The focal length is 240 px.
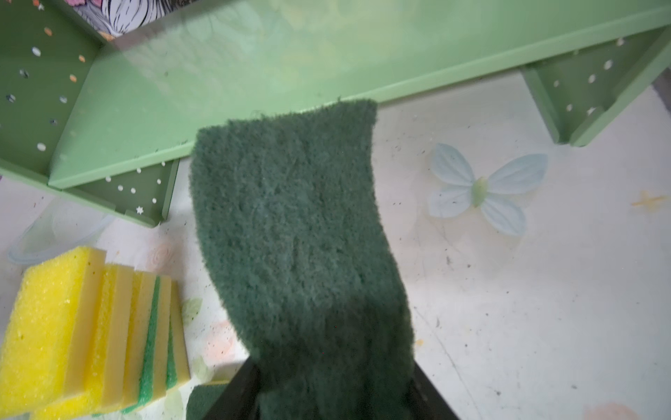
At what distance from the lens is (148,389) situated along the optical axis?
0.220m

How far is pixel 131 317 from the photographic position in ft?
0.751

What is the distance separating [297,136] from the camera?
0.076m

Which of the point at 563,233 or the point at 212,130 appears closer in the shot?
the point at 212,130

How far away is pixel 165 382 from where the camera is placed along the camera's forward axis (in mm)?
236

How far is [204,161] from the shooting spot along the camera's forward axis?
7.4 centimetres

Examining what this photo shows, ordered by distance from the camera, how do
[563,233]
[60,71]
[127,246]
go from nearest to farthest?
1. [563,233]
2. [60,71]
3. [127,246]

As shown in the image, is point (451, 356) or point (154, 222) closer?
point (451, 356)

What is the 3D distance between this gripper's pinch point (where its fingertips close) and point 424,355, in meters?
0.151

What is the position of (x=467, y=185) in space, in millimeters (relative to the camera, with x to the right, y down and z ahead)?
(143, -35, 242)

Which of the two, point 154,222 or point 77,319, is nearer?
point 77,319

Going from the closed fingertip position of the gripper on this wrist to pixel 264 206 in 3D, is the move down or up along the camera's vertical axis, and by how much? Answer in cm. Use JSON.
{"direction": "up", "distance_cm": 5.5}

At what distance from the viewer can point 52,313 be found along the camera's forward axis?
0.624 ft

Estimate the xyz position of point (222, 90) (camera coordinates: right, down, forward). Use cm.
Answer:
(-8.9, -10.3, 19.7)

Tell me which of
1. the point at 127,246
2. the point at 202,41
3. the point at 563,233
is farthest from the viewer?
the point at 127,246

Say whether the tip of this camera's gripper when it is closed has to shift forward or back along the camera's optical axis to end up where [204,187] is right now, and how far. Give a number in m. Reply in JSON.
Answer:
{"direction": "back", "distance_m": 0.021}

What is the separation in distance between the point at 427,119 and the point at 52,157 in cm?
40.2

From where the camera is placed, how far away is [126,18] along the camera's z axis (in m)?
0.391

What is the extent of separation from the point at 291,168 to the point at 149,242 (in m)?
0.362

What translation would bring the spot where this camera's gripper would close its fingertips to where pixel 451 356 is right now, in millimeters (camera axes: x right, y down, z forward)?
(106, 56, 106)

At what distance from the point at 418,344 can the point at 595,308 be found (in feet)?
0.453

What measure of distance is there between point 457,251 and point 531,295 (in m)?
0.063

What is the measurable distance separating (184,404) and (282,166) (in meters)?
0.296

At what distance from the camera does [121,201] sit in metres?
0.288

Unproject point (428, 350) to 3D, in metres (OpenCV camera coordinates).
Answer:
(0.087, 0.105, 0.206)

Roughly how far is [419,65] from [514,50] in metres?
0.051

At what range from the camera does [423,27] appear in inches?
6.18
